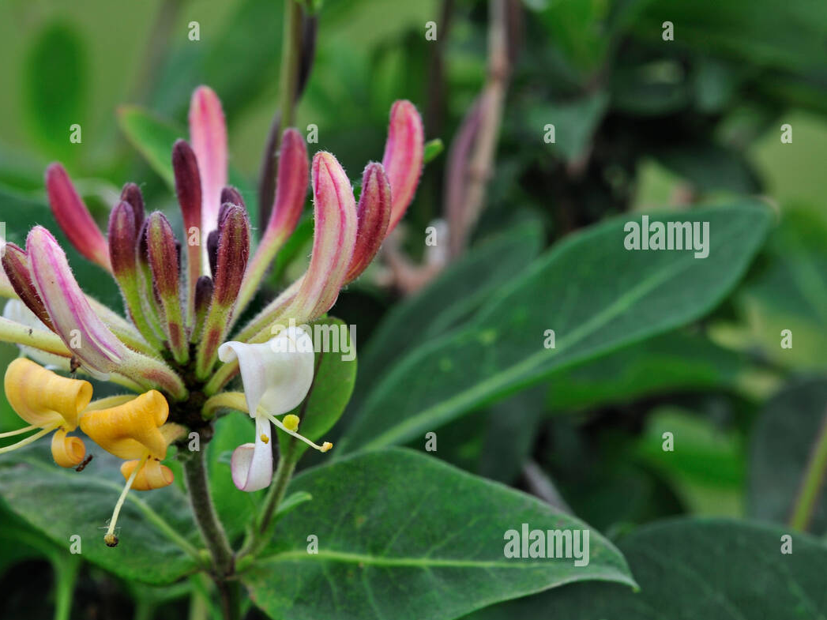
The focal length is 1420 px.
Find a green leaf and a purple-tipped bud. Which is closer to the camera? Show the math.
Green leaf: pixel (565, 307), depth ≈ 20.2 cm
Purple-tipped bud: pixel (282, 211), depth ≈ 16.7 cm
Depths: 16.7 < 20.2
Answer: purple-tipped bud
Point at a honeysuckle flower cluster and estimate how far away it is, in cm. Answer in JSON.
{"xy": [150, 291], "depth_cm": 15.6}
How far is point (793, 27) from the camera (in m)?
0.261
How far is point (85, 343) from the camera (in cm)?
14.2
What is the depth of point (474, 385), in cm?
19.8
